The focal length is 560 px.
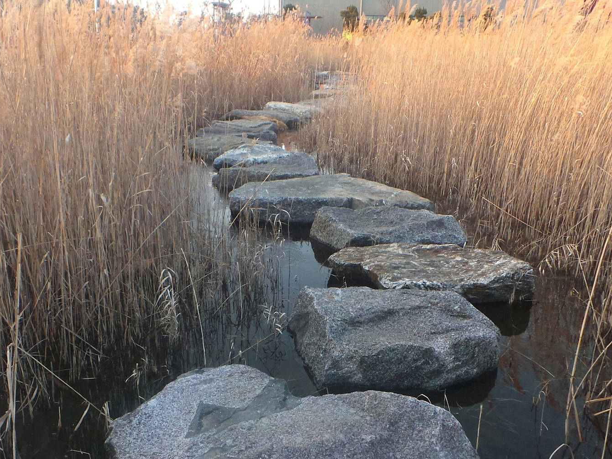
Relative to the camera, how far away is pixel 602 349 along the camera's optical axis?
211cm

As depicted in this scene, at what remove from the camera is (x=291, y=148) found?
5.32 meters

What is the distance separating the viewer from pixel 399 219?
10.2ft

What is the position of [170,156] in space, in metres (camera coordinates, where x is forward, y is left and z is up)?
(2.49, 0.61, 0.33)

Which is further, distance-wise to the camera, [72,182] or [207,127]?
[207,127]

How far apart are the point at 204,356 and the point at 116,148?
0.87 m

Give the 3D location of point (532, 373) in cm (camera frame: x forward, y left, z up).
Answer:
(198, -78, -50)

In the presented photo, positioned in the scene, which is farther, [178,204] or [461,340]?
[178,204]

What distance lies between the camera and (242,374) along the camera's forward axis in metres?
1.72

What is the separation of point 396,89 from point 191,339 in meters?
3.06

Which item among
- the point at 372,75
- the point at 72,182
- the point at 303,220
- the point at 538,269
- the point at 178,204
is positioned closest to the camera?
the point at 72,182

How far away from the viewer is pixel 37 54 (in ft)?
6.40

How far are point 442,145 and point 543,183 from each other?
1.11 metres

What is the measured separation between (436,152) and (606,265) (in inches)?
70.5

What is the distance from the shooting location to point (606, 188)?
2.67 metres

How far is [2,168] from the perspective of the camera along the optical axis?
165cm

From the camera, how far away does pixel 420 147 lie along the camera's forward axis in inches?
169

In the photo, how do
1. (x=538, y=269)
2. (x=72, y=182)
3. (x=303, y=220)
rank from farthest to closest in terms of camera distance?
(x=303, y=220) → (x=538, y=269) → (x=72, y=182)

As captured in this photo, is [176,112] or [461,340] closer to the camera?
[461,340]

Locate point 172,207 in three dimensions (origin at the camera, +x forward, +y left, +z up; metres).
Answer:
(2.37, 0.57, 0.09)

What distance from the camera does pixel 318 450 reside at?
4.20ft

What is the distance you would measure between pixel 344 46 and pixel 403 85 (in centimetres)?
633

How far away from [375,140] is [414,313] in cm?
275
